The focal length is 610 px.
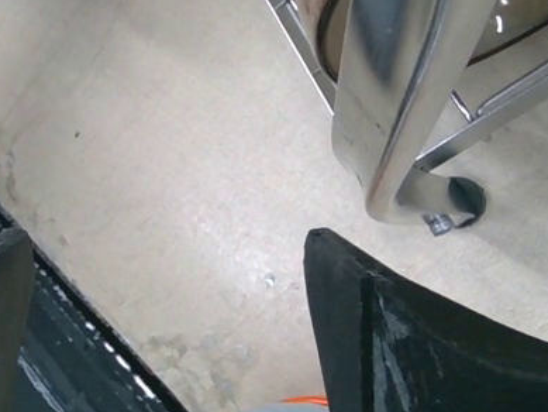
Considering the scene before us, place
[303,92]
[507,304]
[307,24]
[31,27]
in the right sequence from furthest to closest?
[31,27] → [303,92] → [507,304] → [307,24]

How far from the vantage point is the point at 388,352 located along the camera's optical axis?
9.6 centimetres

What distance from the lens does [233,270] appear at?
350mm

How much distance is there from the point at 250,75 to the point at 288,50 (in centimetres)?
2.6

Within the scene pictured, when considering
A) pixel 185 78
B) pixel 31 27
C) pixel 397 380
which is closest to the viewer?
pixel 397 380

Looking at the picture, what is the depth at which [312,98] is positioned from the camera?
1.080 ft

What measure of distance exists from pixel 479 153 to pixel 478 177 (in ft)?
0.035

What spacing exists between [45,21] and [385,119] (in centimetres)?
38.8

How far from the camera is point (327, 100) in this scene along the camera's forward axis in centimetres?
31.3

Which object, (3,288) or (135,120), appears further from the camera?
(135,120)

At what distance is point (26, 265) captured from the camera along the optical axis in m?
0.135

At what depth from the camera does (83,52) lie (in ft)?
1.342

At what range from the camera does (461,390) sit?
73 mm

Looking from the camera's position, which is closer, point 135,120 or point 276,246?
point 276,246

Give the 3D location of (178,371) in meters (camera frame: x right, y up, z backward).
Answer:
(-0.058, -0.099, -0.367)

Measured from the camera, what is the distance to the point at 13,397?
42.3 centimetres

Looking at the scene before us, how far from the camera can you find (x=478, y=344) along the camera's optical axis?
8.4cm

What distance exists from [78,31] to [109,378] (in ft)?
0.781

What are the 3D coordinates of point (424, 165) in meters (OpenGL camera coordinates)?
(0.068, 0.019, -0.296)

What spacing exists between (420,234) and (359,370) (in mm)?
202

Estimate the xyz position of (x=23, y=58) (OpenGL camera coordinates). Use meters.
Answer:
(-0.191, 0.112, -0.440)

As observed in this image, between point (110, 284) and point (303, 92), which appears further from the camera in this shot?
point (110, 284)

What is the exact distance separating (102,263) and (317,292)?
286 millimetres
